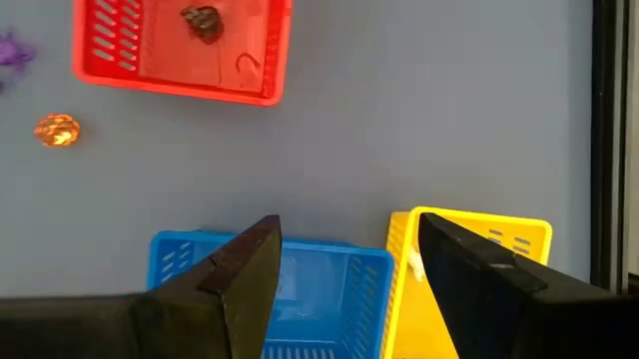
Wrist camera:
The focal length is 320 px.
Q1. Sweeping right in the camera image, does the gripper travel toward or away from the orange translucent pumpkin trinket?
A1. Away from

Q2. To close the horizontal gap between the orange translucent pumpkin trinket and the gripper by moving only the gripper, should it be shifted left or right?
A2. Left

